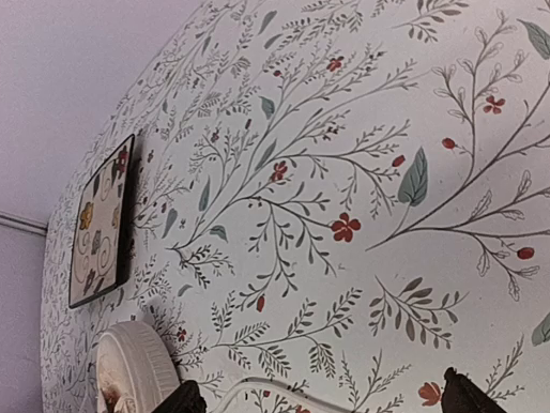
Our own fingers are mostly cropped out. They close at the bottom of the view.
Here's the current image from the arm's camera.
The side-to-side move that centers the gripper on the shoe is 0.148 m to the left.
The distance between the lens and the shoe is 0.249 m.
